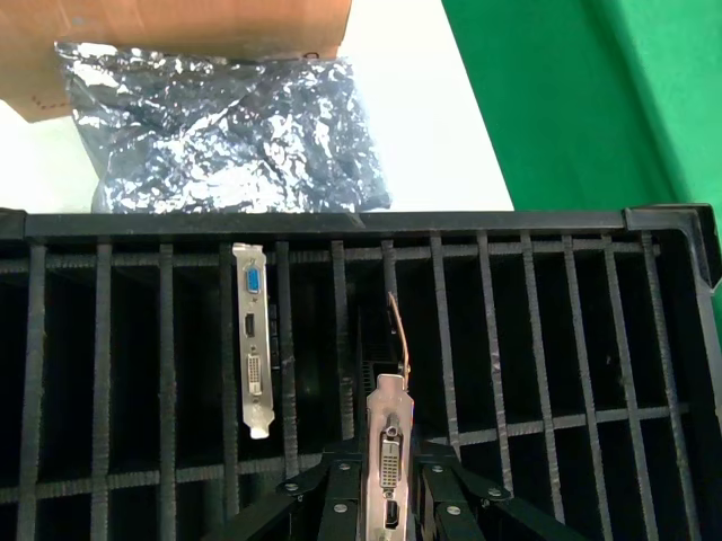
Point (593, 86) is more remote from the camera than point (168, 493) by 45.1 cm.
Looking through the camera, point (119, 141) is about 35.8 cm away.
The straight-line distance between point (119, 141) and point (304, 82) is 16.5 cm.
Relative to the camera, point (460, 25) sits at a depth of 92.0 cm.
Point (460, 25) lies at a distance from point (520, 195) of about 38.2 cm.
